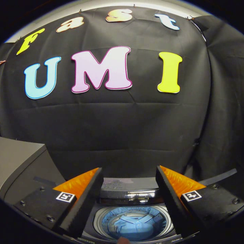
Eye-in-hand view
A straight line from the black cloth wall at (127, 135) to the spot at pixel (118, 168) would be 41.1 centimetres long.
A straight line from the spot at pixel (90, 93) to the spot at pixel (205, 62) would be 111.5 centimetres long.
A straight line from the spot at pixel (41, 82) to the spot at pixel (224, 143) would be 171.8 centimetres long.
